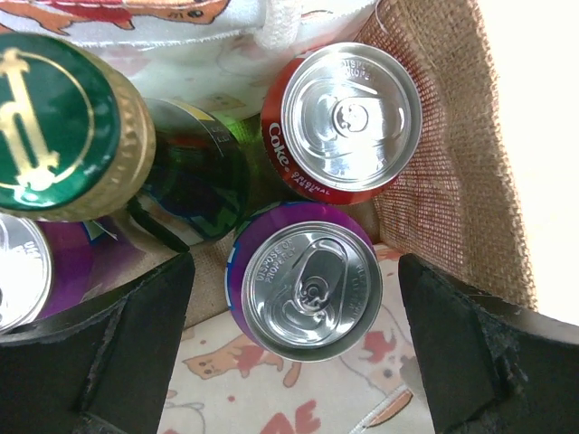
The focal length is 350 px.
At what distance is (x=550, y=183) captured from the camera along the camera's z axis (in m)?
0.275

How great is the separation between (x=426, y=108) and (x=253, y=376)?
15.6 centimetres

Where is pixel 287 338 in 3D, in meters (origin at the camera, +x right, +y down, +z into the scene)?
(-0.003, 0.046, 0.133)

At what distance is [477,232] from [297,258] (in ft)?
0.211

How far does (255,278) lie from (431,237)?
83 millimetres

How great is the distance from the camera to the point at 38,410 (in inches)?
2.55

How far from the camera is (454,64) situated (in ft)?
0.349

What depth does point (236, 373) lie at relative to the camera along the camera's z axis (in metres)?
0.193

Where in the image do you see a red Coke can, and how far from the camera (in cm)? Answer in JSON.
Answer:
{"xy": [348, 123], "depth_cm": 13.1}

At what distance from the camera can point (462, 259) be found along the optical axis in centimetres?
13.6

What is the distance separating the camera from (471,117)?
10.6 cm

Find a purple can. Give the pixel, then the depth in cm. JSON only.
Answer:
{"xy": [307, 288], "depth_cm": 13.2}

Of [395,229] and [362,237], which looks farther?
[395,229]

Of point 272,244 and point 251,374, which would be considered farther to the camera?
point 251,374

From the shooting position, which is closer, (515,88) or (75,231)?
(75,231)

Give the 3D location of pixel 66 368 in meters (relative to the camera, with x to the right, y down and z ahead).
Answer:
(-0.045, 0.030, 0.069)

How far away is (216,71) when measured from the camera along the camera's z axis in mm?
141

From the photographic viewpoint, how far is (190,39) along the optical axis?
0.102m

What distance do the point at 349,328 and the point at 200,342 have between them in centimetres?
12.1

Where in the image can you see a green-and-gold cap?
(53, 123)
